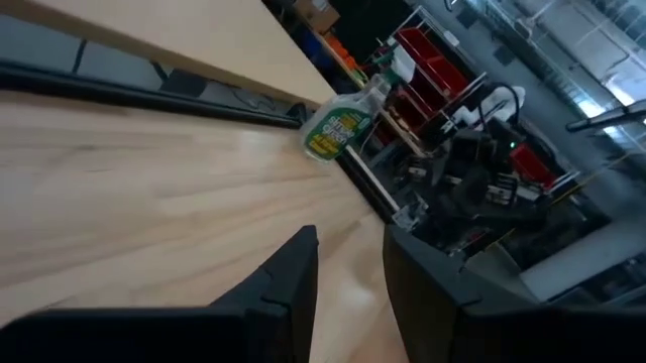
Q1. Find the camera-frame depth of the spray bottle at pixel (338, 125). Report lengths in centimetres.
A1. The spray bottle at pixel (338, 125) sits about 66 centimetres away.

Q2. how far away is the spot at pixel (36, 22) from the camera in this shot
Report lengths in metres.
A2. It's 0.36 metres away.

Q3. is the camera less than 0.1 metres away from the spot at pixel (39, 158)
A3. no

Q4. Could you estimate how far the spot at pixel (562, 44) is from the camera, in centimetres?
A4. Estimated at 364 centimetres.

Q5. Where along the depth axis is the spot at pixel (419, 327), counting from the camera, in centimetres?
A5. Roughly 8 centimetres from the viewpoint.

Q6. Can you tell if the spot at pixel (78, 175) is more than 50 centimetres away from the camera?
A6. no

